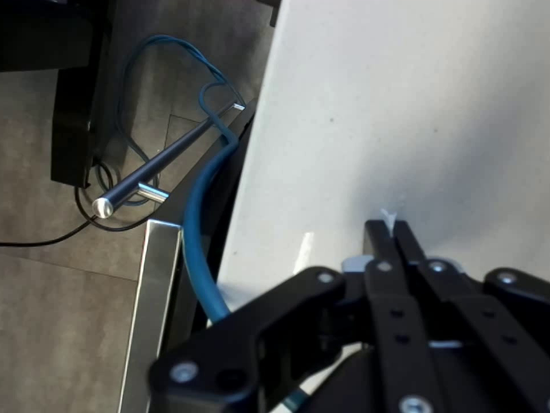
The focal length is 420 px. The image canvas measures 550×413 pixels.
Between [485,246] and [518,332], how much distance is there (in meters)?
0.09

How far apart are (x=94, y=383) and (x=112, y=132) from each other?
2.503 ft

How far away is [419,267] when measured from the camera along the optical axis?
126 mm

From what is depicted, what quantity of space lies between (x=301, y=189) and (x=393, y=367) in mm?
94

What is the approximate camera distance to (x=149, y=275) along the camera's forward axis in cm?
23.7

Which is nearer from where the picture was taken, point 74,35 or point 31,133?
point 74,35

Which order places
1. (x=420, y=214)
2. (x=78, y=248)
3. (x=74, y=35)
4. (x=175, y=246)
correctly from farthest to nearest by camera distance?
(x=78, y=248) → (x=74, y=35) → (x=175, y=246) → (x=420, y=214)

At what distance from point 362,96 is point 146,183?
0.20 m

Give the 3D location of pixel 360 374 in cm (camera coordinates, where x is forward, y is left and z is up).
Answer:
(8.5, -1.8, -3.4)

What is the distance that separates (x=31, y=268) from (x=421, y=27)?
1235 millimetres

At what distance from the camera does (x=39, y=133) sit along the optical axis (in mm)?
1020

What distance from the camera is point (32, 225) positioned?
3.615 ft

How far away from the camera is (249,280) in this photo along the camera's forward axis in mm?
176

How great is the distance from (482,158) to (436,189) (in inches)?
0.82

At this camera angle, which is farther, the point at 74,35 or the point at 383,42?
the point at 74,35

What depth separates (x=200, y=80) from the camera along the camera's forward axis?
3.152ft

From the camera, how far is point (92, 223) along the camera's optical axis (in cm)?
109.4

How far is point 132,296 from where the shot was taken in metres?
1.18

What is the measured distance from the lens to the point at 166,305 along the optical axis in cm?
24.3

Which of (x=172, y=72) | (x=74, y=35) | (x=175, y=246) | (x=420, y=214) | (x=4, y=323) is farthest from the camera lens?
(x=4, y=323)

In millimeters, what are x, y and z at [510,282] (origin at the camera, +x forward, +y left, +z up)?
(112, -65, -21)

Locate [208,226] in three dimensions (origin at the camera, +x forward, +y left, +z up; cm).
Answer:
(24.5, 3.8, -1.2)

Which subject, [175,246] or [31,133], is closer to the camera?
[175,246]
